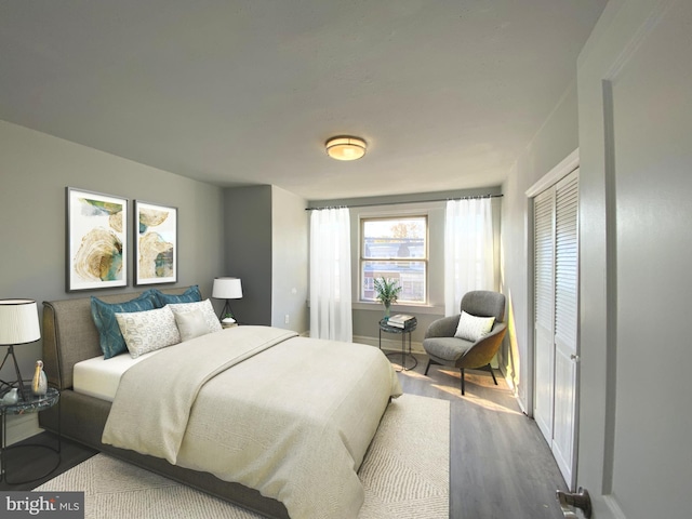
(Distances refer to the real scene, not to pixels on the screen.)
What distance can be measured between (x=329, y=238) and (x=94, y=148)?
3010mm

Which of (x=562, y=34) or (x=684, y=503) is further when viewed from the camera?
(x=562, y=34)

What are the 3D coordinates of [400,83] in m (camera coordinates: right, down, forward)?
(0.31, -1.00, 1.72)

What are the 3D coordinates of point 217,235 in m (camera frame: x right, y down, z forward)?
(-1.82, -0.35, 4.28)

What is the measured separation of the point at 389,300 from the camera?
4.49 metres

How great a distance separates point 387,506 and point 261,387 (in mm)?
1024

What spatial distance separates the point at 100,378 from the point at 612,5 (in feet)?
10.8

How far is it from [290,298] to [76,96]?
3259 millimetres

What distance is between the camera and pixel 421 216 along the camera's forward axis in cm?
462

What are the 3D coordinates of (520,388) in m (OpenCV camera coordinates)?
(1.71, 1.26, 2.95)

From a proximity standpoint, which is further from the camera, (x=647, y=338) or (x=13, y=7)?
(x=13, y=7)

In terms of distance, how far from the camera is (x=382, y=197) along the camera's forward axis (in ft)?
15.5

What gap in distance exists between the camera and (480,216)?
409 cm

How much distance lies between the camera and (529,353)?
8.74ft

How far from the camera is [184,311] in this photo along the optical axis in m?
2.96

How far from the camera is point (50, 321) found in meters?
2.40

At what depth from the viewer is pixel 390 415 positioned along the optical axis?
2.78 metres

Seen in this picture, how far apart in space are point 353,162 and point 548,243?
1897mm

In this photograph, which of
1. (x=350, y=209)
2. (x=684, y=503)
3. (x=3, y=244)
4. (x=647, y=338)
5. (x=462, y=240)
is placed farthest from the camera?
(x=350, y=209)

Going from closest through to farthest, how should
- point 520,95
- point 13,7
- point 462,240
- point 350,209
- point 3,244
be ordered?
point 13,7
point 520,95
point 3,244
point 462,240
point 350,209

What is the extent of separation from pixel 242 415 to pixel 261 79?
6.22 feet

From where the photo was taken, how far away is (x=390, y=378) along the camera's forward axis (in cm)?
279

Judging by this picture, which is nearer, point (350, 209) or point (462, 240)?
point (462, 240)
